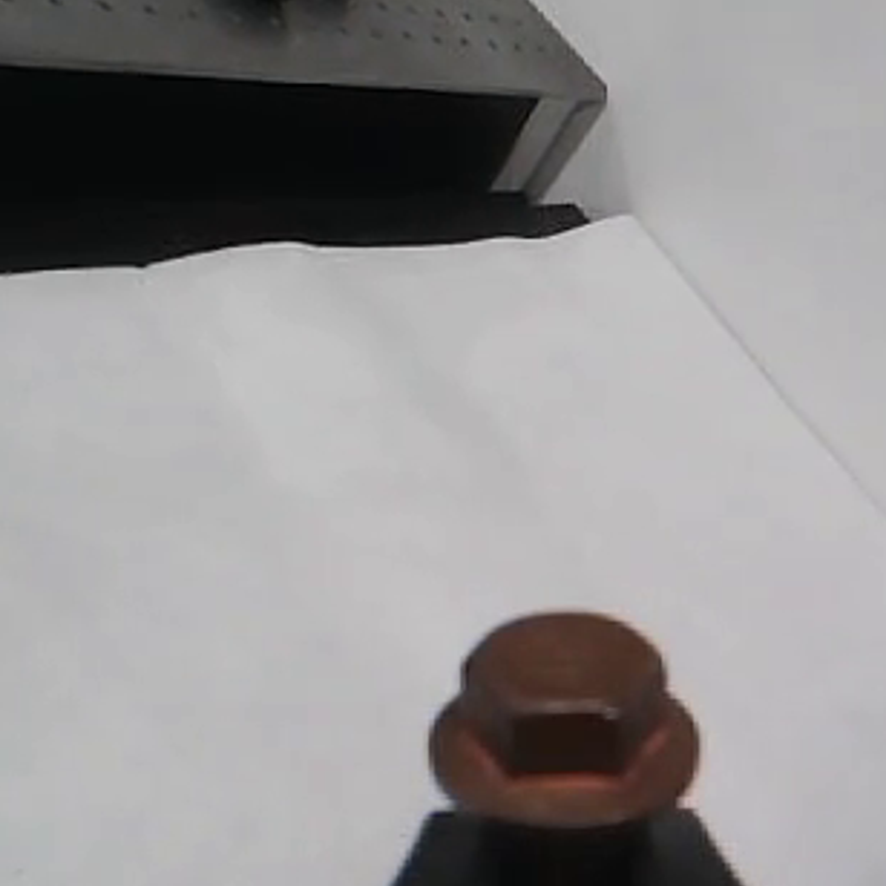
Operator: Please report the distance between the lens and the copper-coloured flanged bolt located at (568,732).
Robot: 10.3 cm
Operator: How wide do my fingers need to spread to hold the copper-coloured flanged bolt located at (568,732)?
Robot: 1.9 cm
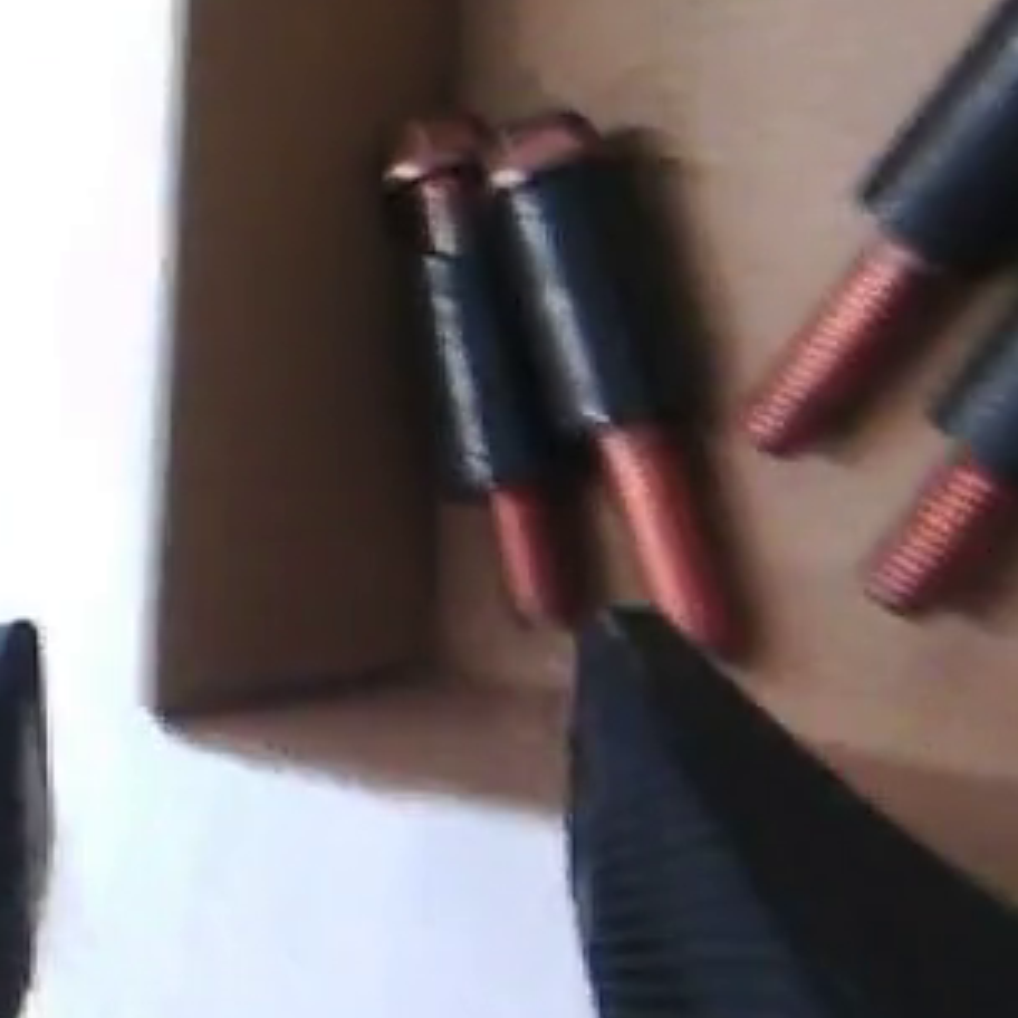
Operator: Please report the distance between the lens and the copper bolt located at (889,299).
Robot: 19.1 cm
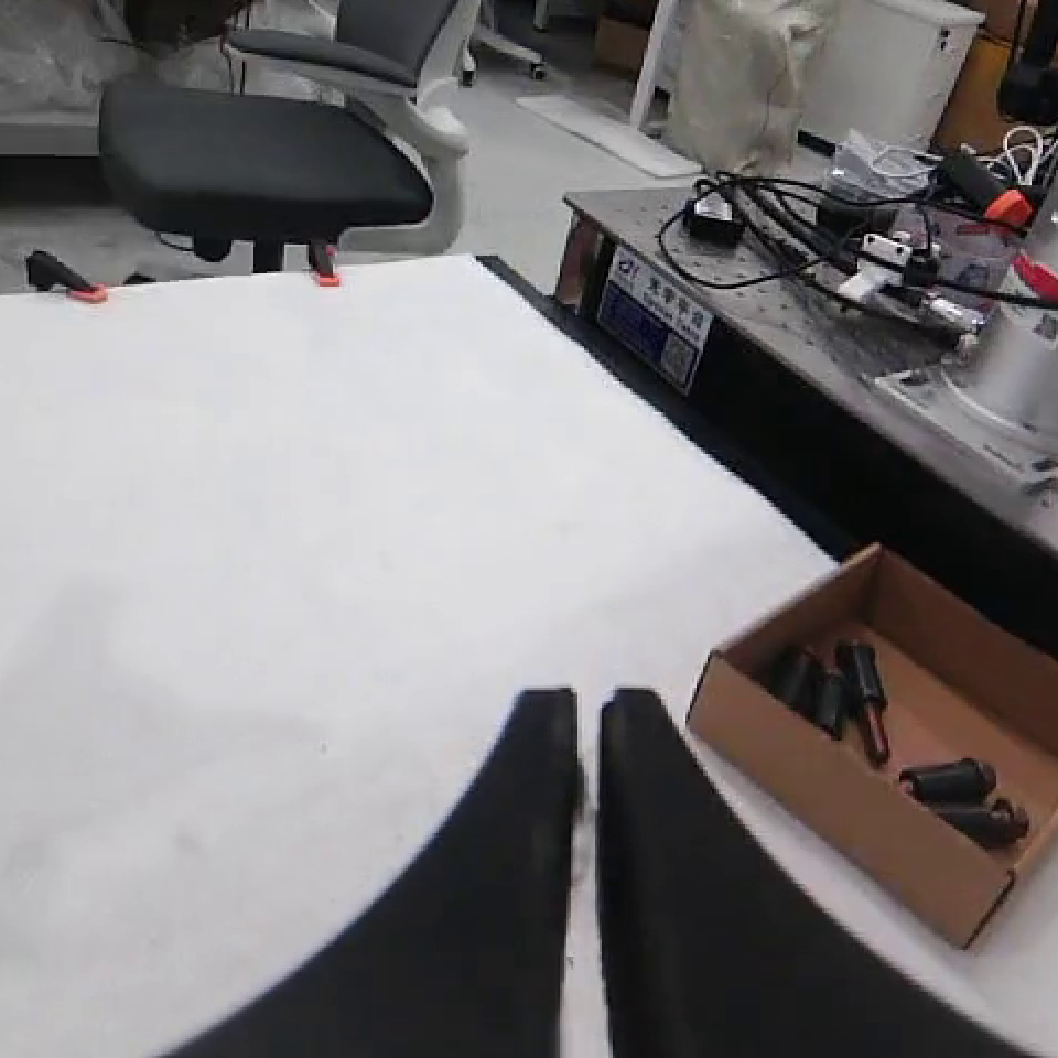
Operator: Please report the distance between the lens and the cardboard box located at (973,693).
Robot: 56.5 cm
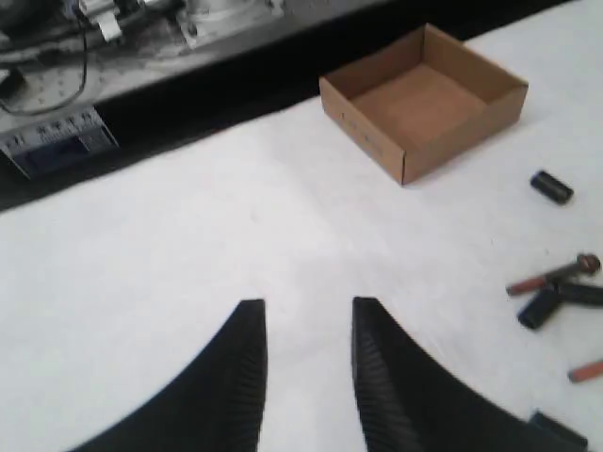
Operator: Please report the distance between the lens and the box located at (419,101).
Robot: 53.4 cm
